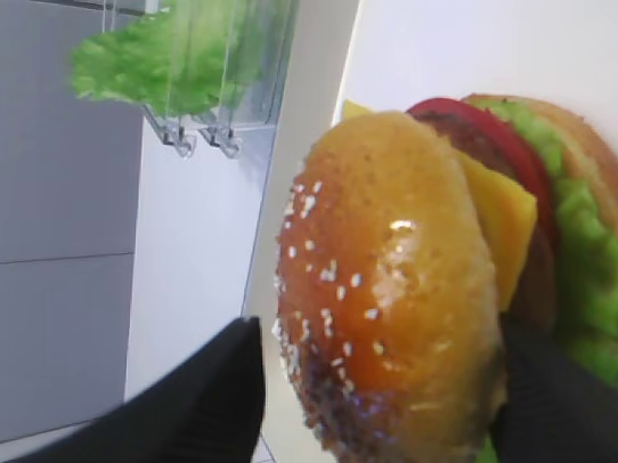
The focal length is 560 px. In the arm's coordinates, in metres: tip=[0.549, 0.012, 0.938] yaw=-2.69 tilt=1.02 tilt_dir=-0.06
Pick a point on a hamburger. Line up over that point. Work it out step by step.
Hamburger: at (388, 297)
Where the gripper would land: (370, 377)
Error right in the picture ≈ 0.022 m
Error up in the picture ≈ 0.018 m
Picture right, in the arm's axes = (cos(yaw), sin(yaw)) = (cos(-2.69), sin(-2.69)) = (-0.900, -0.436)
Picture up, in the arm's axes = (-sin(yaw), cos(yaw)) = (0.436, -0.900)
Move = error right × picture right + error up × picture up = 0.022 × (-0.900, -0.436) + 0.018 × (0.436, -0.900) = (-0.012, -0.026) m
Goal = tip + move = (0.549, 0.012) + (-0.012, -0.026) = (0.537, -0.014) m
Distance to move = √((-0.012)² + (-0.026)²) = 0.029 m
Already lined up (within 0.02 m)? 0.029 ≥ 0.02, so no
